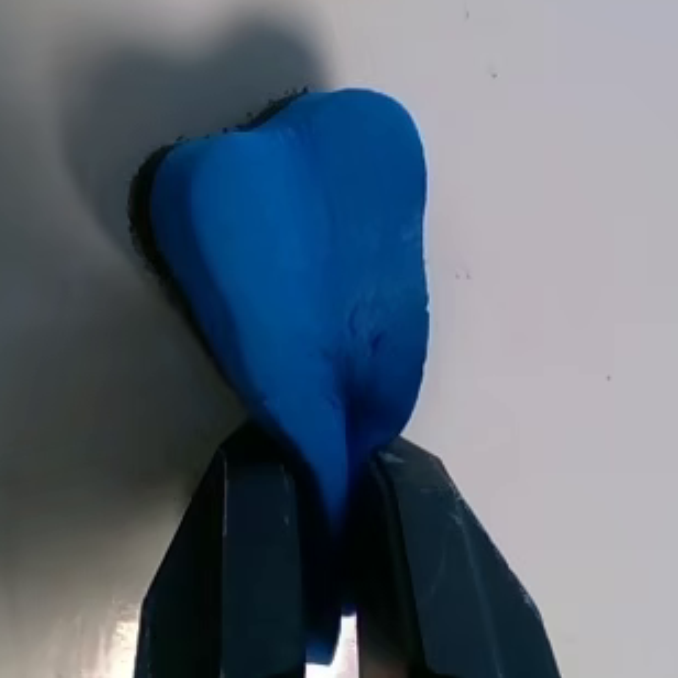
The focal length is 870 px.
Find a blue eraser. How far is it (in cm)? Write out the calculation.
Position in the image: (302, 291)
Edge pixels: (216, 367), (423, 232)
Span in the image = √((423 − 216)² + (367 − 232)²) = 247 px
Real span ≈ 3.2 cm
Distance = focal length × real span / span in the image = 870 × 3.2 / 247 = 11.3 cm
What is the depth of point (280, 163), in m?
0.102
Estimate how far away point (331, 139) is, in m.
0.104
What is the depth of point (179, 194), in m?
0.101
